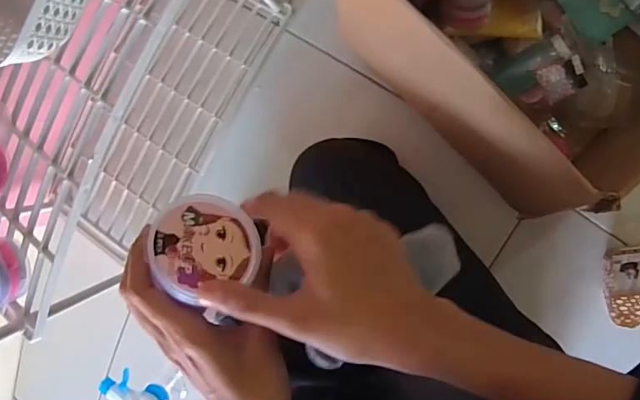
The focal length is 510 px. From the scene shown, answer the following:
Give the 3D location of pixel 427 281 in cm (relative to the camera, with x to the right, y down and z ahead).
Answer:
(7.1, 5.4, 33.2)

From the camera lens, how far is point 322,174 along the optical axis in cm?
55.1

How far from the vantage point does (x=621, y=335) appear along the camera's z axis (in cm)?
58.2

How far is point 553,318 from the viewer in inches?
23.34

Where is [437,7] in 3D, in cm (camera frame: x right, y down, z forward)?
(12.4, -21.7, 53.3)

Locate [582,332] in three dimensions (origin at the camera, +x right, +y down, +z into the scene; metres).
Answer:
(0.337, 0.175, 0.589)

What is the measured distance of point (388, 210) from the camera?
19.93 inches

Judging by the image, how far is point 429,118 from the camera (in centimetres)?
53.9

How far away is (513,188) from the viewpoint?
19.27 inches

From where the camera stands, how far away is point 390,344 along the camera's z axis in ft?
0.82

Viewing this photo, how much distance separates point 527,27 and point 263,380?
45.8 cm

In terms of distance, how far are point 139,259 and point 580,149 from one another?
50.9cm

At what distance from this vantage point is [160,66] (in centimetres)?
65.7

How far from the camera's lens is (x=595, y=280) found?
22.89 inches

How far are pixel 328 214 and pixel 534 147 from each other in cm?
23.9
